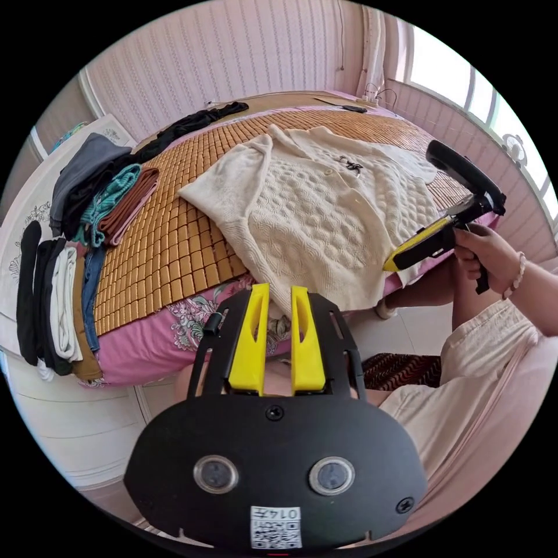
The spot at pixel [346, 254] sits twenty-five centimetres from the camera.
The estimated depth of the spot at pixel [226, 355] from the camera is seven centimetres.
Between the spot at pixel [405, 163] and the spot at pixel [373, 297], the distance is forty-eight centimetres.
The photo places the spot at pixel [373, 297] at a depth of twenty-five centimetres.
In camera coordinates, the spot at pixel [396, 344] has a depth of seventy-two centimetres.
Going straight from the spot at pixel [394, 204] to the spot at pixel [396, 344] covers seventy-six centimetres.
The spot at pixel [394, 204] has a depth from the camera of twenty-seven centimetres.
